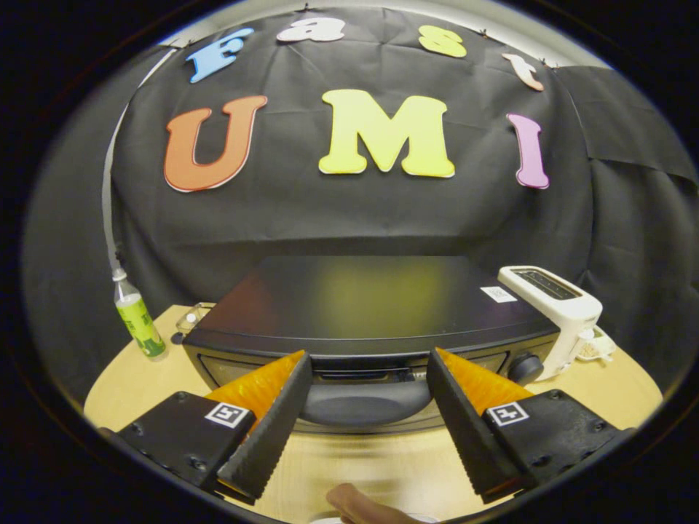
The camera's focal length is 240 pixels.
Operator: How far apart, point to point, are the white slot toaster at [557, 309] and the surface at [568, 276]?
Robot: About 0.710 meters
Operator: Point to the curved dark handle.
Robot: [368, 404]
